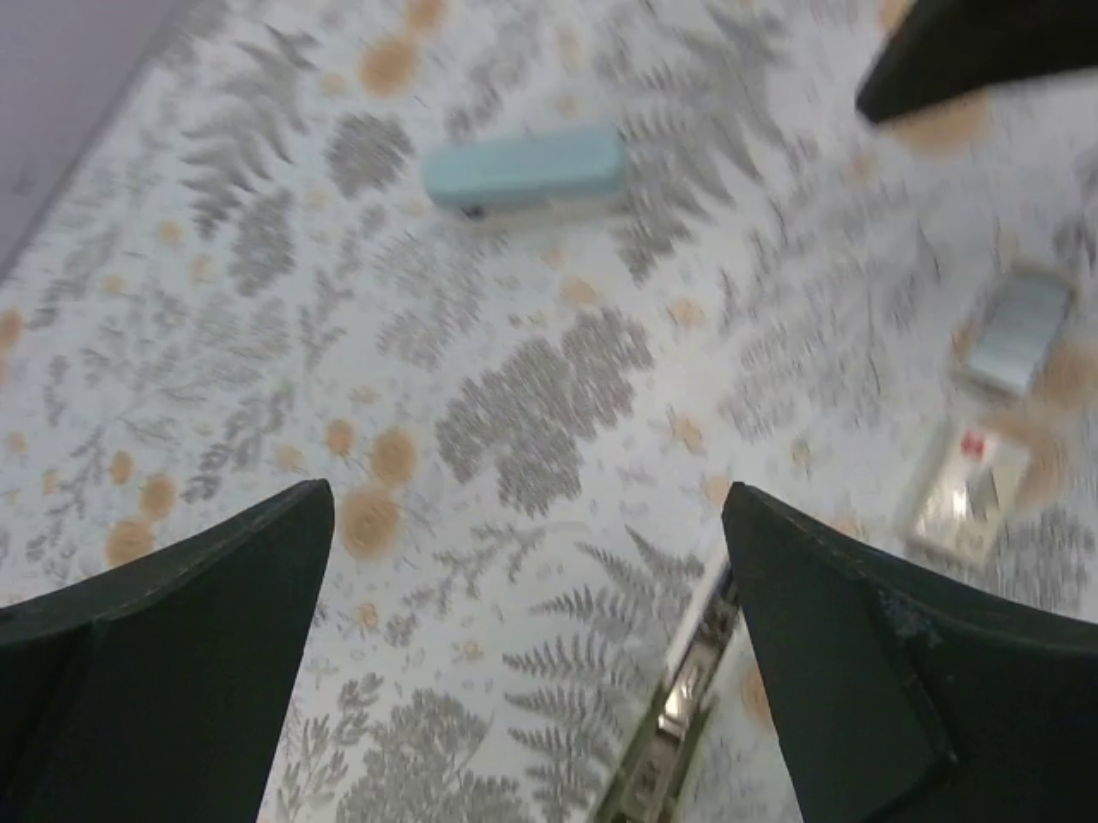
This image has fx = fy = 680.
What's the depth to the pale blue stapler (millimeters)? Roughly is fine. 336
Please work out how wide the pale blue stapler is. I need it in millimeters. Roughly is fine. 35
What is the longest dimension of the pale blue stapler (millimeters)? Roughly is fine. 102
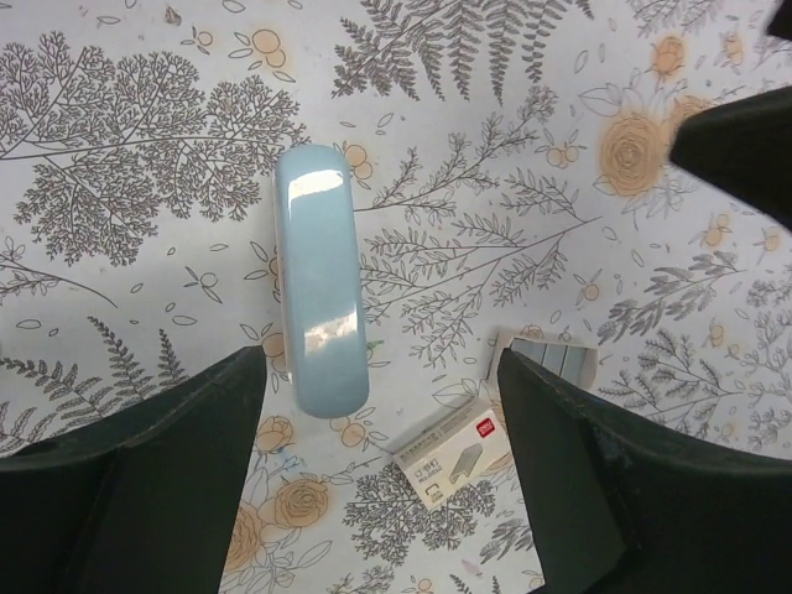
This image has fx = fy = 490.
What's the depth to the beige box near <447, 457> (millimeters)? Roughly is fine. 239
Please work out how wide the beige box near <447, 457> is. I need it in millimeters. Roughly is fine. 33
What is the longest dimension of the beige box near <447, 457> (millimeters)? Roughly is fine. 52
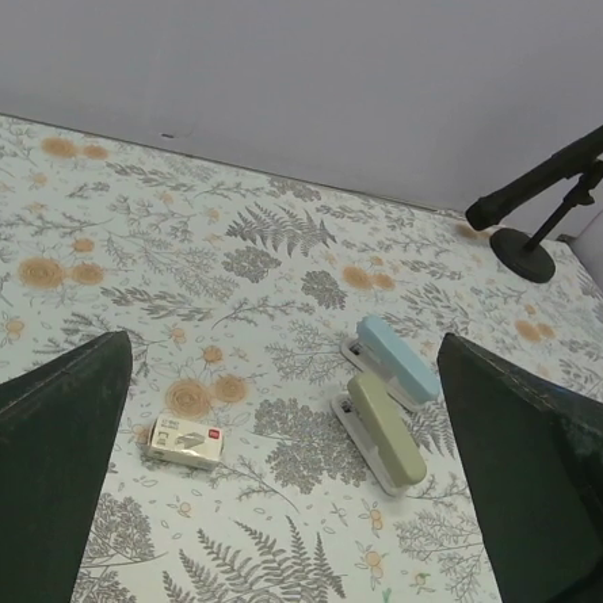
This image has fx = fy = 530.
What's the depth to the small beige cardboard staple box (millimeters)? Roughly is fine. 409
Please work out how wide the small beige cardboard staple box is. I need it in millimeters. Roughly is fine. 31
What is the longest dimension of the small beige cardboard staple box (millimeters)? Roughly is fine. 55
